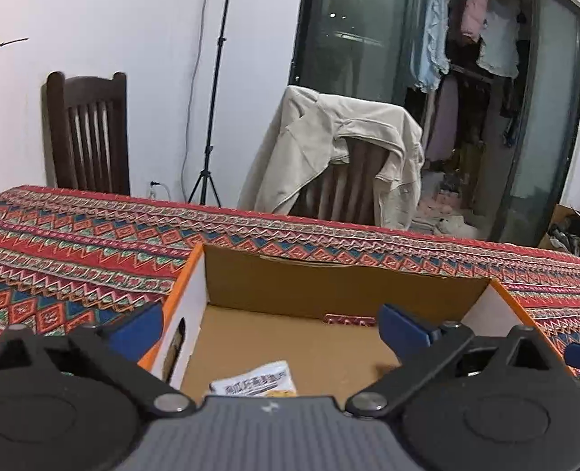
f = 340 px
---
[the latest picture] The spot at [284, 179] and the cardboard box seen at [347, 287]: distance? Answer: 0.77 meters
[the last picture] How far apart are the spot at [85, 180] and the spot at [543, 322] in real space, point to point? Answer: ~1.01 meters
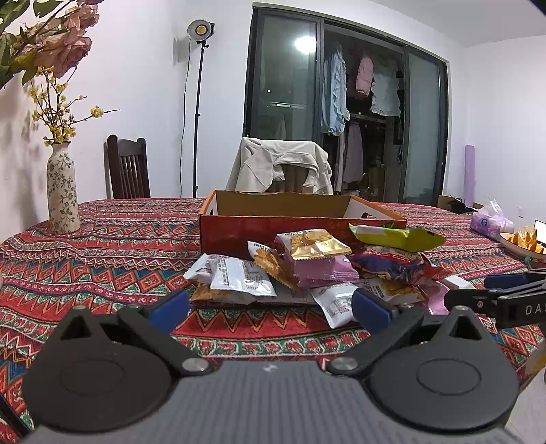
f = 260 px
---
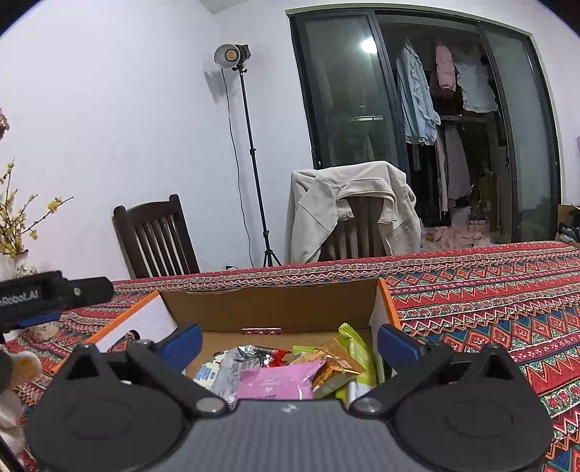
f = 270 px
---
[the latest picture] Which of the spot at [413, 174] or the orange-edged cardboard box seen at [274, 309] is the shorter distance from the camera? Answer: Going with the orange-edged cardboard box seen at [274, 309].
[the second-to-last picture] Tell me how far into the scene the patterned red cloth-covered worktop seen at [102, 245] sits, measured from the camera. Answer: Depth: 0.38 meters.
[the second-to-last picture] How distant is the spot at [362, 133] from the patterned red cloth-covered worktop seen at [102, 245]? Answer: The distance is about 3.95 meters.
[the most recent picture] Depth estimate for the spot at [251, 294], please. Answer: The spot at [251, 294] sits about 0.35 meters away.
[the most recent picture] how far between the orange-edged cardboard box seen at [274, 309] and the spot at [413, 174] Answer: 3.01 meters
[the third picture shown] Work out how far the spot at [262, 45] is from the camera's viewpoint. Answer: Approximately 1.49 meters.
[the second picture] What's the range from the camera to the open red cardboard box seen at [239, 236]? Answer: Roughly 0.35 meters from the viewpoint.
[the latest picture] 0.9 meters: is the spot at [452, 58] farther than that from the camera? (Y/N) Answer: Y
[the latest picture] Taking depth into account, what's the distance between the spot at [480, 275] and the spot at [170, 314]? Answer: Roughly 0.55 meters in a straight line.
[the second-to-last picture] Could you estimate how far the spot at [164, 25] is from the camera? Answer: That's 1.16 meters.
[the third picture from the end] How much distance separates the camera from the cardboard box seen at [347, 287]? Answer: Somewhere near 0.33 meters.
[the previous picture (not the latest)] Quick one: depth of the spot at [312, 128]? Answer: It's about 2.18 meters away.
